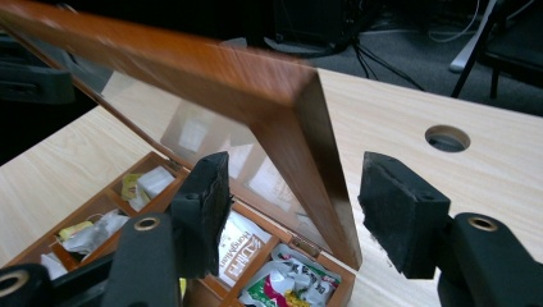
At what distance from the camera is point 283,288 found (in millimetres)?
204

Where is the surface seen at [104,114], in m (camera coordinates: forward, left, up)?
(0.497, 0.299, 0.072)

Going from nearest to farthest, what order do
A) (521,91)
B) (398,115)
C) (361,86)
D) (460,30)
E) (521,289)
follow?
(521,289), (398,115), (361,86), (521,91), (460,30)

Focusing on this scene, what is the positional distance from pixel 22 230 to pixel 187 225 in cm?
40.4

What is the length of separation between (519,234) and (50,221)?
0.513 metres

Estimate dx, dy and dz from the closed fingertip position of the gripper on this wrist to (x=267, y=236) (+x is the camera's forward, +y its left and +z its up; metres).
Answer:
(0.124, 0.012, -0.061)

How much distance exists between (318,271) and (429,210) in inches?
6.53

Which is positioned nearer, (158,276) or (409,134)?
(158,276)

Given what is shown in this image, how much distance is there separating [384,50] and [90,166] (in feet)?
5.490

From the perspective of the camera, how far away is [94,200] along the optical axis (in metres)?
0.291

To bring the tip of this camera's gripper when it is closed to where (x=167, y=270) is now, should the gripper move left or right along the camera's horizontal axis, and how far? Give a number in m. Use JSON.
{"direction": "left", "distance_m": 0.028}

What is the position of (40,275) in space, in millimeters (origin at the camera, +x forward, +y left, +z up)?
(54, 45, -24)

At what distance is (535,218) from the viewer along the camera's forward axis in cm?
26.0

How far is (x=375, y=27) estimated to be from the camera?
1846 millimetres

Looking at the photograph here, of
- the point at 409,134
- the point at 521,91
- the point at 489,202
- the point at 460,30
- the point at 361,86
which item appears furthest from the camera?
the point at 460,30

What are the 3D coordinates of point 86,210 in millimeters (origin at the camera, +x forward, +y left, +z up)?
(287, 192, -59)

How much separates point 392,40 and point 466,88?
580 mm

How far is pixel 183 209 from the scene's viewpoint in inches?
2.73

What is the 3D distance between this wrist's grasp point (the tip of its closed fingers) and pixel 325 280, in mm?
133

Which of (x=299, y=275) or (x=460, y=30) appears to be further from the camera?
(x=460, y=30)

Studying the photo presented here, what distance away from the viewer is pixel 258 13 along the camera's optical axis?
1.542 m

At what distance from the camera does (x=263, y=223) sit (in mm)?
239

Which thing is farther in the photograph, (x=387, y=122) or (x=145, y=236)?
(x=387, y=122)

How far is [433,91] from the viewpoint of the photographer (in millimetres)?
1322

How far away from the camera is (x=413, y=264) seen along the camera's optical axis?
0.236ft

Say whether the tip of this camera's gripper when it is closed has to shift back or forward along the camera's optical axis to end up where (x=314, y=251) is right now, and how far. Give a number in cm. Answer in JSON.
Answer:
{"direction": "forward", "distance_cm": 10.3}

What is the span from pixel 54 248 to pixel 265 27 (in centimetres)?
175.5
